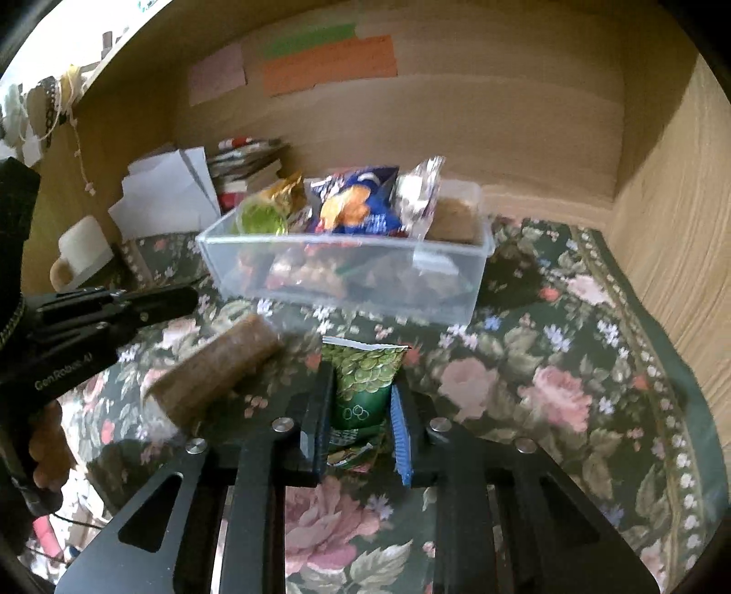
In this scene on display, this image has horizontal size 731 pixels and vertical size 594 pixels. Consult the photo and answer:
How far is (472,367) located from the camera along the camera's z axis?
0.18 m

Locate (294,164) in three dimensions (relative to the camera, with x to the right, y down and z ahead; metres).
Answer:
(-0.102, -0.221, 0.408)

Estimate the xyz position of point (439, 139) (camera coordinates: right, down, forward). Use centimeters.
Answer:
(10.7, -21.5, 31.8)

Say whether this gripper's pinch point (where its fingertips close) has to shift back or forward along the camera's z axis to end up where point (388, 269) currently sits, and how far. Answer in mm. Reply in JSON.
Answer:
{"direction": "forward", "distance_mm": 71}

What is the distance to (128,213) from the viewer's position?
1.147 ft

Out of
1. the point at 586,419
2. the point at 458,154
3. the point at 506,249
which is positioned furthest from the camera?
the point at 458,154

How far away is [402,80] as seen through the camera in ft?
0.91

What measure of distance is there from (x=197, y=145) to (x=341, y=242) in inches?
18.19

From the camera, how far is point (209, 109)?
36.5 cm

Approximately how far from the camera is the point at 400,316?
22.9 centimetres

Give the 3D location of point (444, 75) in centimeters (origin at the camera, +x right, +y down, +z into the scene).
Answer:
(10.7, -28.2, 25.4)

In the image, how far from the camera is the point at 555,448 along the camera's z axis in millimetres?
116

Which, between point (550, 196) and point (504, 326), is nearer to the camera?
point (504, 326)

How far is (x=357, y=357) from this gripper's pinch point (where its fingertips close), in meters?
0.03

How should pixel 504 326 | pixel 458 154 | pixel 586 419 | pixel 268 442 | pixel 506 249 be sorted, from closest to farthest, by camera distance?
pixel 268 442, pixel 586 419, pixel 504 326, pixel 506 249, pixel 458 154

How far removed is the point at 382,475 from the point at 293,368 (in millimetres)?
102

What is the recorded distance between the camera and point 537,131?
256 mm

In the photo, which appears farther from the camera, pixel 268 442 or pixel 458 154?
pixel 458 154

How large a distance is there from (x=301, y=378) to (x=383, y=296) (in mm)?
88

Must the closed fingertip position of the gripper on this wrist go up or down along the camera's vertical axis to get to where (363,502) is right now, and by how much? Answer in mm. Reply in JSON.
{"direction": "down", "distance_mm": 66}

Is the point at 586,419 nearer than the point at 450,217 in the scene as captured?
Yes

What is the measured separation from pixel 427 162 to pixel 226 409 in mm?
212

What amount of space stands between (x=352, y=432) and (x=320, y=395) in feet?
0.09

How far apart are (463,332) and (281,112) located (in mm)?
400

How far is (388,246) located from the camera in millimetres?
185

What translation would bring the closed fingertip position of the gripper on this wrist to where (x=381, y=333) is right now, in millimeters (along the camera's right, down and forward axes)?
(16, -12, 87)

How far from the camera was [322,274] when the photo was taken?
8.77 inches
